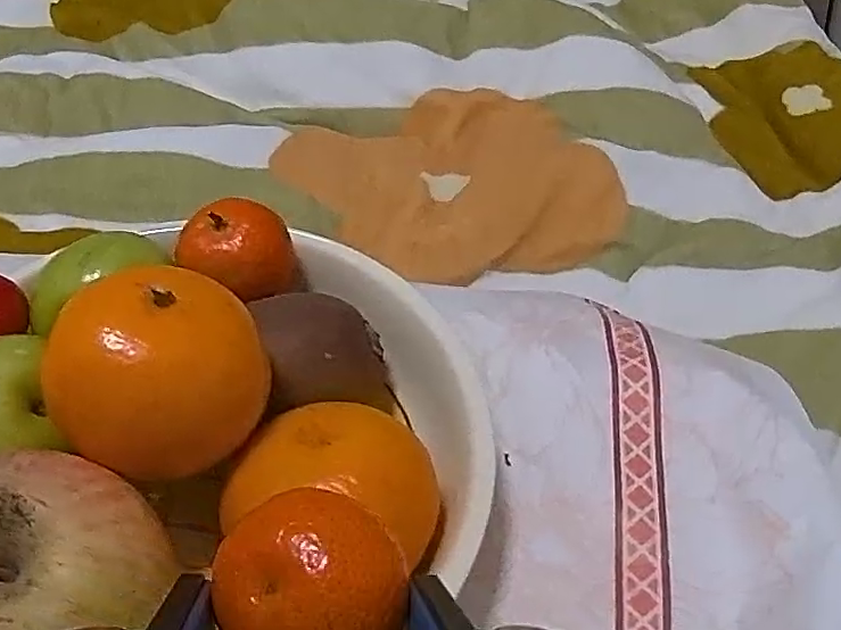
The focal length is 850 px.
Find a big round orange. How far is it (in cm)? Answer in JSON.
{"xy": [154, 375], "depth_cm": 21.0}
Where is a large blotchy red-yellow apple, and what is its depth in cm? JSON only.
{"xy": [34, 545], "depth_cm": 18.8}
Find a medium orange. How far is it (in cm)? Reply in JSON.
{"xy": [312, 586], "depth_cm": 13.3}
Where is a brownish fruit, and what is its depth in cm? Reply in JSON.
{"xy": [324, 355], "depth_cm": 25.6}
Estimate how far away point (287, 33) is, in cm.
75.0
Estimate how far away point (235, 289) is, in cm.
27.4
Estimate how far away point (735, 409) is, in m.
0.268
